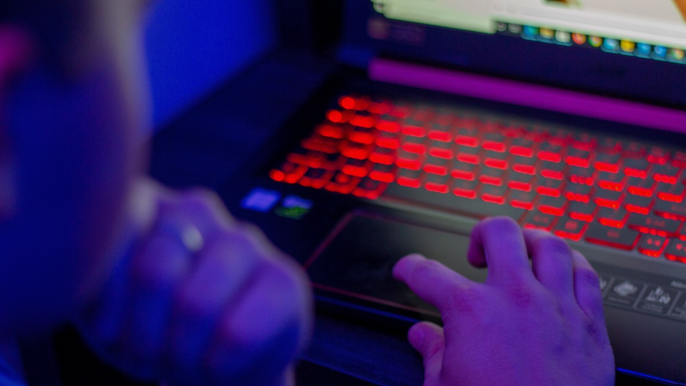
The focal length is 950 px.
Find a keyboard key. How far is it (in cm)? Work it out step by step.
Pixel: (611, 236)
Edge pixels: (586, 232), (635, 239)
Size in the image = √((635 − 586)² + (239 − 232)²) = 49 px
Physical size ≈ 2.9 cm
Depth = focal length × physical size / size in the image = 950 × 2.9 / 49 = 56.2 cm
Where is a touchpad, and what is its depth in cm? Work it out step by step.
Pixel: (378, 257)
Edge pixels: (305, 265), (483, 269)
Size in the image = √((483 − 305)² + (269 − 265)²) = 178 px
Physical size ≈ 10.1 cm
Depth = focal length × physical size / size in the image = 950 × 10.1 / 178 = 53.9 cm
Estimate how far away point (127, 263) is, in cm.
34.0
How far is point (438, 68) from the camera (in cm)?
69.1
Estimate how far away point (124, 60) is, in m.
0.28
